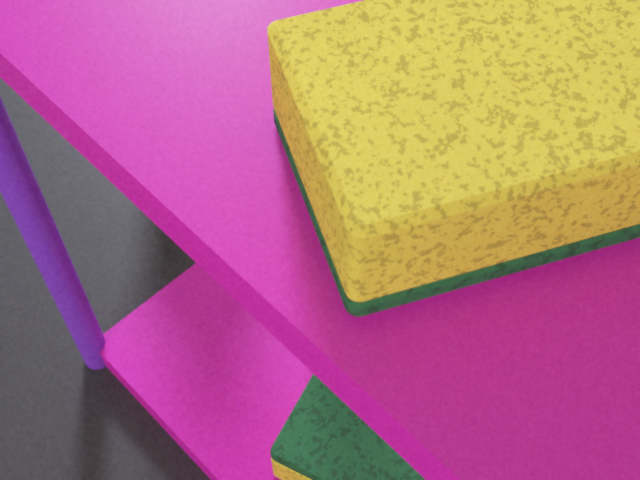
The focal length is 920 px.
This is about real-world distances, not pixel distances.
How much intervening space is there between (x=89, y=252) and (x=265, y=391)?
0.467ft

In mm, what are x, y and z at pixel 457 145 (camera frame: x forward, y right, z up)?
(199, 30, 20)

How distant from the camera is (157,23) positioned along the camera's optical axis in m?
0.272

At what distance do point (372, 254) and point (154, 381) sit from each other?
0.298 m

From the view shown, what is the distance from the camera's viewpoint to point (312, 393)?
0.433 m

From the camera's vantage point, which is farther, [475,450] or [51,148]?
[51,148]

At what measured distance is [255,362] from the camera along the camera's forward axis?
474 mm

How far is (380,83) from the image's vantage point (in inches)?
8.23

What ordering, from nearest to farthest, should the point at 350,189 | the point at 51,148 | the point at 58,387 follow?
the point at 350,189
the point at 58,387
the point at 51,148

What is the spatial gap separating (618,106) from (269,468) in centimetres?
29.0

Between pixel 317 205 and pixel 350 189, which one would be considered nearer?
pixel 350 189

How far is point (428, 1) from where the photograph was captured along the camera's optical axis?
22.4cm

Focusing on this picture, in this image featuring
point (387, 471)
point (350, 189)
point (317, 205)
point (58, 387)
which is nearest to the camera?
point (350, 189)

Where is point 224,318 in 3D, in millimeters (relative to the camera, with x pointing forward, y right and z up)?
(488, -50, -42)

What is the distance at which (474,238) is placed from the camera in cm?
20.2

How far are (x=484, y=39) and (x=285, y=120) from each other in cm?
5.2

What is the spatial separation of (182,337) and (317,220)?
275 millimetres

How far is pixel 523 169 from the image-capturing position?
0.195 m

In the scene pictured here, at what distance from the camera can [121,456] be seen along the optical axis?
1.522ft

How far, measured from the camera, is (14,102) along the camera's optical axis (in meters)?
0.596

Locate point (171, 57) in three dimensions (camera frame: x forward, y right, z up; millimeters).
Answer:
(264, -42, 52)

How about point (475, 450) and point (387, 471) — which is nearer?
point (475, 450)

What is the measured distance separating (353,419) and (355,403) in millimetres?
214
